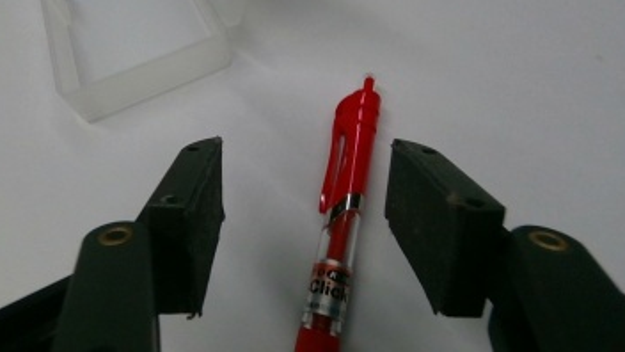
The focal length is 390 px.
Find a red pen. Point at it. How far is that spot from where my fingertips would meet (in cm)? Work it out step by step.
Where the fingertips would meet: at (298, 161), depth ≈ 11.2 cm
Red pen: at (345, 219), depth ≈ 12.3 cm
Forward = object depth - fingertip depth = 12.3 - 11.2 = 1.1 cm
Right of the fingertips ≈ 1.6 cm
Down from the fingertips ≈ 1.9 cm
Straight-line distance = √(forward² + right² + down²) = √(1.1² + 1.6² + 1.9²) = 2.7 cm
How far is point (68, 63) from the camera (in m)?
0.187
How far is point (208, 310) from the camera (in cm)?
12.1
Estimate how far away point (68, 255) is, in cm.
13.6
